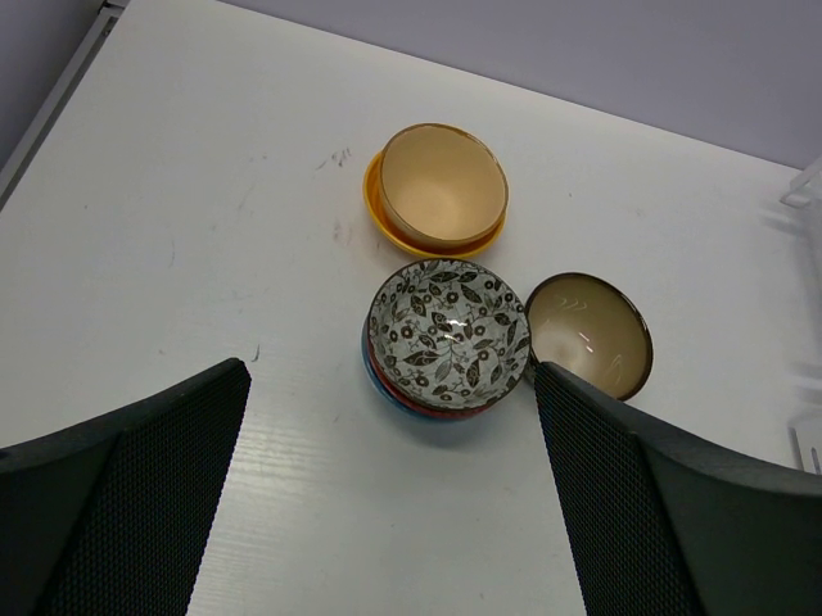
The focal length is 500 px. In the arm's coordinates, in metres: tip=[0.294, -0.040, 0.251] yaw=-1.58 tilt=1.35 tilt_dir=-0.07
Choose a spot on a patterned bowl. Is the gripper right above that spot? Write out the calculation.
Patterned bowl: at (450, 334)
Going straight down, the gripper lands at: (322, 482)
Error right in the image ≈ 0.088 m
Error up in the image ≈ 0.113 m
Image right, in the arm's axes = (cos(yaw), sin(yaw)) = (cos(-1.58), sin(-1.58)) = (-0.009, -1.000)
Image up, in the arm's axes = (-sin(yaw), cos(yaw)) = (1.000, -0.009)
Move = error right * image right + error up * image up = 0.088 * (-0.009, -1.000) + 0.113 * (1.000, -0.009) = (0.112, -0.089) m
New position = tip + move = (0.294, -0.040) + (0.112, -0.089) = (0.406, -0.129) m
Distance to move = sqrt(0.112^2 + (-0.089)^2) = 0.143 m
Lined up (within 0.02 m)? 0.143 >= 0.02, so no
